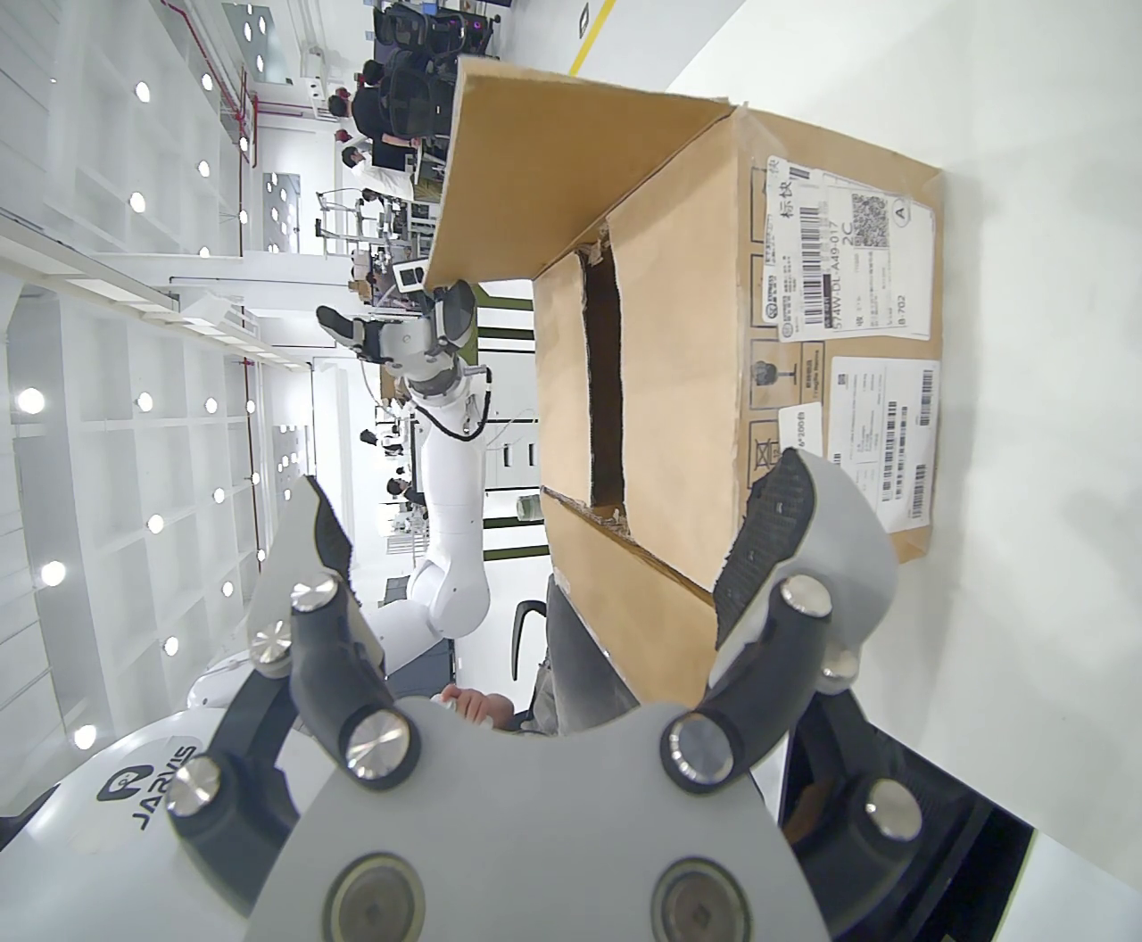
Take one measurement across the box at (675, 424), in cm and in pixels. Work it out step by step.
Real size ≈ 36.6 cm
Endpoints: (634, 689), (726, 103)
Apparent size = √((726 - 634)² + (689 - 103)²) = 593 px
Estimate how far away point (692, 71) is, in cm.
42.8
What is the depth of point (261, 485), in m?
6.944
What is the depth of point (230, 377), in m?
6.644
